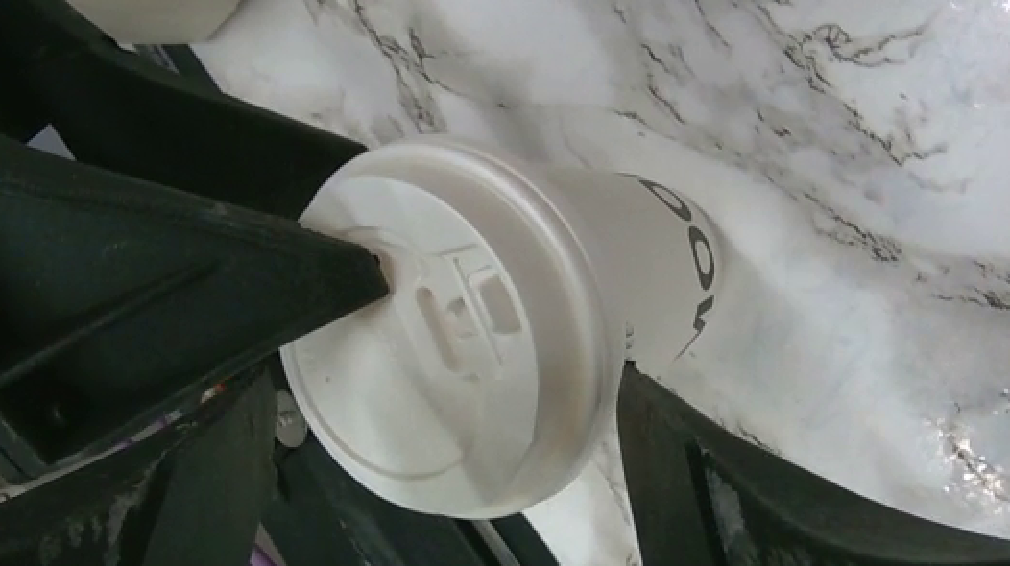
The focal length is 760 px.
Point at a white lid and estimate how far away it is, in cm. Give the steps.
Location: (459, 394)
Edges: (429, 510), (483, 148)
Apparent size = sqrt((483 - 429)^2 + (510 - 148)^2) = 366 px
True size: about 8.1 cm
Depth = focal length * true size / apparent size = 760 * 8.1 / 366 = 16.8 cm
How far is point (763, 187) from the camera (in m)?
0.23
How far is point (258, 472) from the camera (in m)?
0.14
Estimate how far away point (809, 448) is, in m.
0.23
